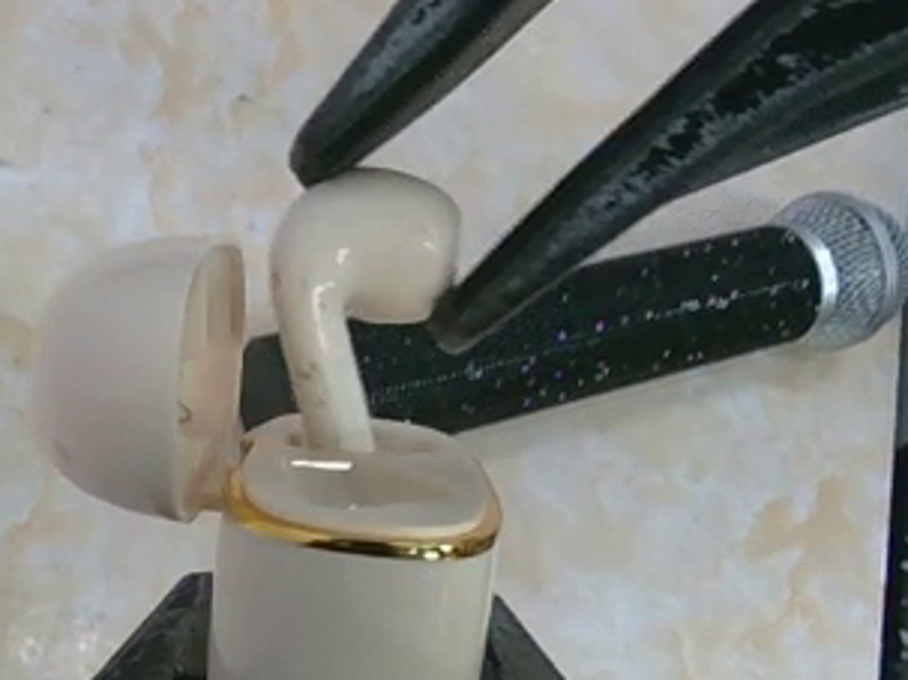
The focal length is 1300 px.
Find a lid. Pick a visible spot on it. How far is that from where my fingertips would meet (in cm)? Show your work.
Where the fingertips would meet: at (335, 621), depth ≈ 14.9 cm
Lid: at (142, 319), depth ≈ 9.8 cm
Forward = object depth − fingertip depth = 9.8 − 14.9 = -5.1 cm
Right of the fingertips ≈ -1.5 cm
Down from the fingertips ≈ -2.9 cm
Total distance = √(forward² + right² + down²) = √((-5.1)² + (-1.5)² + (-2.9)²) = 6.1 cm
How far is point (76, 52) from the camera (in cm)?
39.6
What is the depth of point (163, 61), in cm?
40.5
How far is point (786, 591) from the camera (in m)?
0.400
